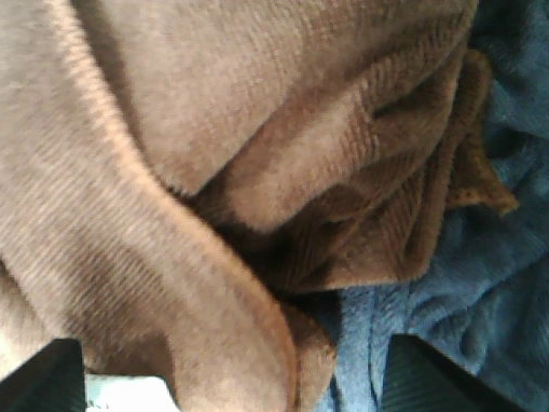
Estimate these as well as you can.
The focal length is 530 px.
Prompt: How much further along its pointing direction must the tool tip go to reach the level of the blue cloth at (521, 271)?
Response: 1.5 in

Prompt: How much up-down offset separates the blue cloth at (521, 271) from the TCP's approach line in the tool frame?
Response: Up: 0.3 in

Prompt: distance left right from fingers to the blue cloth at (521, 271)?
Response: Right: 3.3 in

